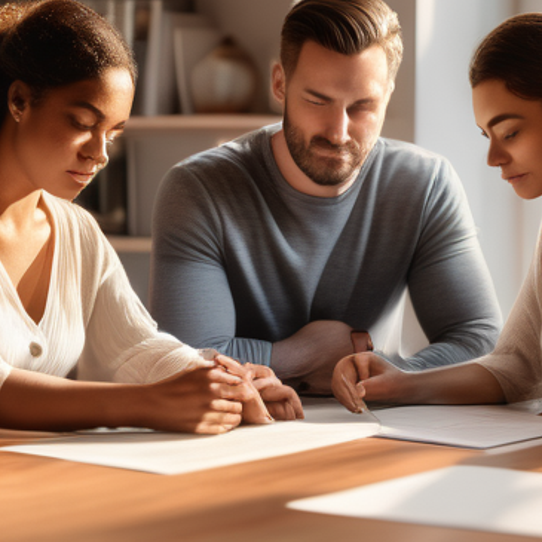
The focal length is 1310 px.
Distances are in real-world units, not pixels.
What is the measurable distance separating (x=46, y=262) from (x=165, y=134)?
5.20ft

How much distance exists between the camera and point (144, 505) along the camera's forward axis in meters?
1.18

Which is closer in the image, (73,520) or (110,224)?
(73,520)

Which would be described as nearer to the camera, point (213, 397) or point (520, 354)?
point (213, 397)

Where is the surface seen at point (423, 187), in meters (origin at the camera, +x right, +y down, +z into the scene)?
(0.28, -0.15, 2.34)

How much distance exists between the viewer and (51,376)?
172 centimetres

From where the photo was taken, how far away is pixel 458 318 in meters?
2.28

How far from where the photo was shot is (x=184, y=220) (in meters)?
2.24

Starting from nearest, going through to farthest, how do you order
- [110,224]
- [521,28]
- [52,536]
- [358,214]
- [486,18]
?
[52,536] → [521,28] → [358,214] → [486,18] → [110,224]

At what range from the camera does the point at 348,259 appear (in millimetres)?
2312

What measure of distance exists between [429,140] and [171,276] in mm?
769

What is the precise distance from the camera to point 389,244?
2.32 metres

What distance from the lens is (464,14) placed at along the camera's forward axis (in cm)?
282

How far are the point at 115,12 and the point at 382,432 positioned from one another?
6.65 ft

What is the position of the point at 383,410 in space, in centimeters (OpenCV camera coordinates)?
(16, 19, 183)

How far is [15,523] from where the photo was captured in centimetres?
111

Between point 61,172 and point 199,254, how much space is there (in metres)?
0.45

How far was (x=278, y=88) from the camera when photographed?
232 cm

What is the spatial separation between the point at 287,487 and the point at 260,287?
1.03 m

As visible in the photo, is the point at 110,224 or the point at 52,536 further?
the point at 110,224

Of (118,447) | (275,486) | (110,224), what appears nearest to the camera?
(275,486)

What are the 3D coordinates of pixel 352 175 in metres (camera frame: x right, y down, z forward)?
(0.14, -0.17, 2.27)

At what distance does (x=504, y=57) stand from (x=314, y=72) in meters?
0.38
